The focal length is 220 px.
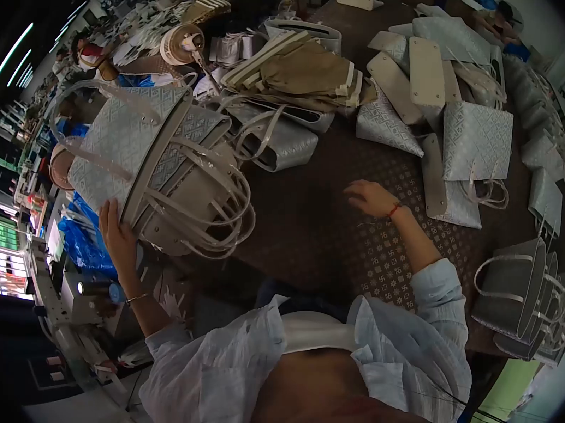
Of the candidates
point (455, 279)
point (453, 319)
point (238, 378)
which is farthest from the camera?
point (455, 279)

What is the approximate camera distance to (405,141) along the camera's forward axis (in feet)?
2.064

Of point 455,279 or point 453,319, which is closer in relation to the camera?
point 453,319

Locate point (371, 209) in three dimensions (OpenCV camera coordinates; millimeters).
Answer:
(184, -4, 422)

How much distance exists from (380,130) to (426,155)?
0.221 m

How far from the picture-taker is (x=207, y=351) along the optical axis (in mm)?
248

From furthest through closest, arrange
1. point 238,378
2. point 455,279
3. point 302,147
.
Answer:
point 302,147
point 455,279
point 238,378

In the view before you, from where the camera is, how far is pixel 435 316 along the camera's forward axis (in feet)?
0.830

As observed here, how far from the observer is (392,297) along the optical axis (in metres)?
0.625

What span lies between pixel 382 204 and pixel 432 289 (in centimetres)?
20.1

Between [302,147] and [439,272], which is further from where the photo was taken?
[302,147]

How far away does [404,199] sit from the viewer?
27.16 inches

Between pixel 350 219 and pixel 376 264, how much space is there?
176 mm

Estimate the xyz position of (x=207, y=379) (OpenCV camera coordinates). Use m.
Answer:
(-0.089, 0.193, 0.184)

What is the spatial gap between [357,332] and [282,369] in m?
0.123

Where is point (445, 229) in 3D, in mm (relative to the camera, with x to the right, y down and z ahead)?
(606, 68, 645)

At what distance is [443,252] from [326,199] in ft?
1.601

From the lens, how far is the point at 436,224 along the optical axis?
0.656 meters

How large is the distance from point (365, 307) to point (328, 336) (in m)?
0.087

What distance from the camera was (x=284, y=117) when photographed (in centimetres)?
67.4

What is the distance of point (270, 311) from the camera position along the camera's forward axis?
314mm

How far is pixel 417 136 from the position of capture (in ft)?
2.212
